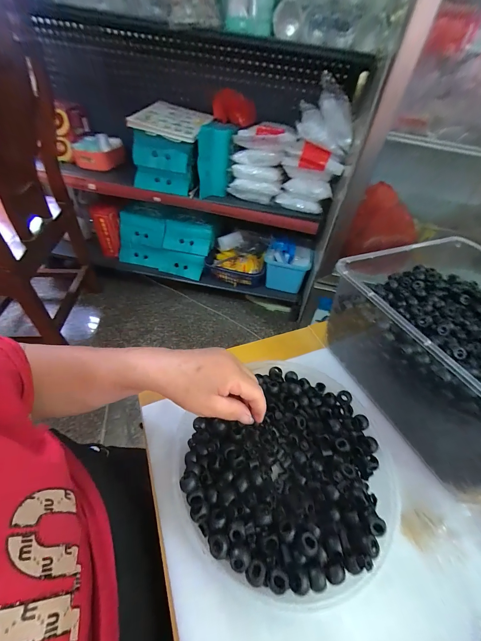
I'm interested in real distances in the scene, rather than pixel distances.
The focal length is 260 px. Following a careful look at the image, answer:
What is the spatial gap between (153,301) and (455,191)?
5.163ft

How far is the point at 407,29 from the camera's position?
62.0cm

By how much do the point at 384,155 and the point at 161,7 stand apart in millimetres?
1050

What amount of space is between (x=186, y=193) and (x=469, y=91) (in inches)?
39.72

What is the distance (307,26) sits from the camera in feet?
3.481

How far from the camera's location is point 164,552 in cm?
27.0

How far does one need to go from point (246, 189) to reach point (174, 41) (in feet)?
3.349

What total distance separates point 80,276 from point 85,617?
138.8 centimetres

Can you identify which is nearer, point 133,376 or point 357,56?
point 133,376

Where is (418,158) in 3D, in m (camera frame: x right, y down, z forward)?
(0.694, -0.631, 1.027)

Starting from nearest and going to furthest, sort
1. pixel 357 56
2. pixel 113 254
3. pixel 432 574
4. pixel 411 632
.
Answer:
pixel 411 632, pixel 432 574, pixel 357 56, pixel 113 254

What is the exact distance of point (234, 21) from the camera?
1062 millimetres

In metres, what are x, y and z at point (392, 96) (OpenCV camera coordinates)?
(0.394, -0.582, 0.684)

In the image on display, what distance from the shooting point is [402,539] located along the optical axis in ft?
0.893

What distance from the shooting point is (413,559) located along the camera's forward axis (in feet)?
0.854

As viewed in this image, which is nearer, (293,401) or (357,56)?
(293,401)

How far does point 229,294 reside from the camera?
138.3 cm

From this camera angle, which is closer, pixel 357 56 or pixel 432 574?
pixel 432 574

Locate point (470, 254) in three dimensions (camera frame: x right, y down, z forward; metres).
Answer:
(0.956, -0.274, 1.094)

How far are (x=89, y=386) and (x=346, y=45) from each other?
1460mm

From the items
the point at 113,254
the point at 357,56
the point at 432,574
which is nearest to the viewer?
the point at 432,574

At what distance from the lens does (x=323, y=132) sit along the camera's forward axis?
2.934ft

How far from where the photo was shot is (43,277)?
1337 mm
